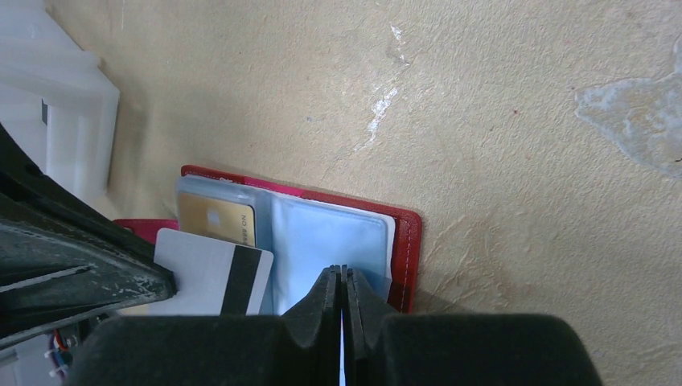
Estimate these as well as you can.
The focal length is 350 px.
### Tell me the sideways distance I'd have to cover to line up with the yellow card at (211, 217). (Unit: cm)
left 6.8 centimeters

### Verify: TCP axis passes within 1.5 centimeters of the red card holder at (408, 220).
no

### How far does the TCP still need to travel forward to reach the level of the yellow card at (211, 217) (cm)?
4.4 centimeters

